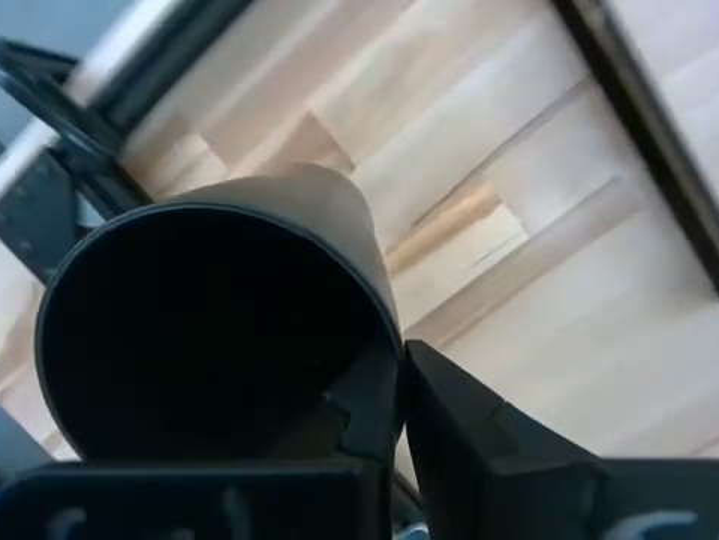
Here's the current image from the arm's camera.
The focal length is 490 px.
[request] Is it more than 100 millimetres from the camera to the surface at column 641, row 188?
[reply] Yes
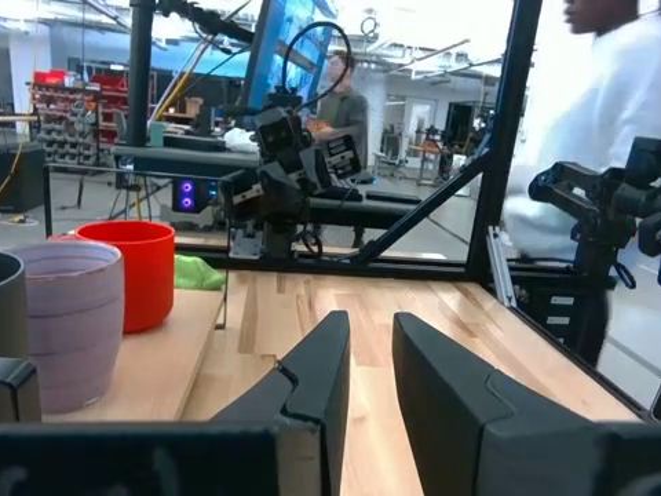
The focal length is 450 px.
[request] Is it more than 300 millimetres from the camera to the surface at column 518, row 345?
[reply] Yes
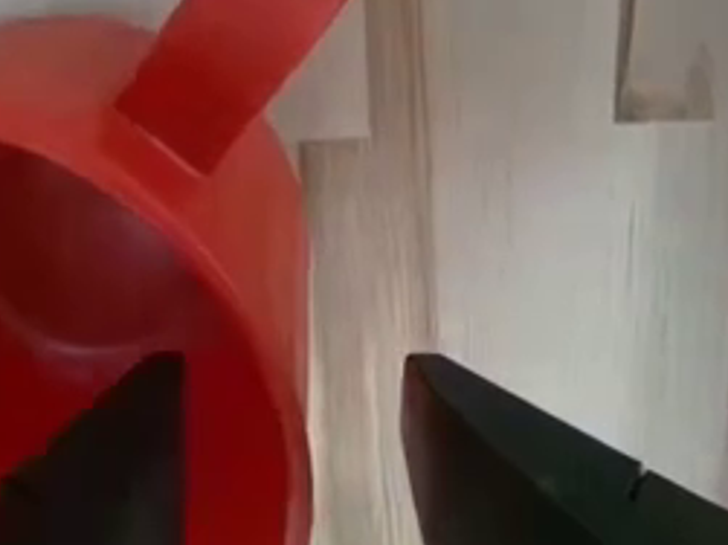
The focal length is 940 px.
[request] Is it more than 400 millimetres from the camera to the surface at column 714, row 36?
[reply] No
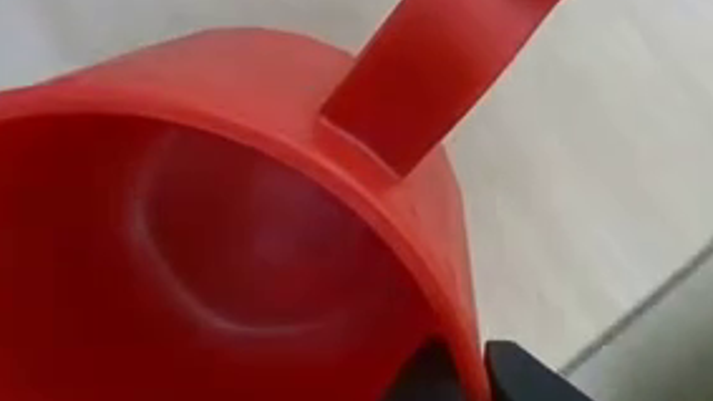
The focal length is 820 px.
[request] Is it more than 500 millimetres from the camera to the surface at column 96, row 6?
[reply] No
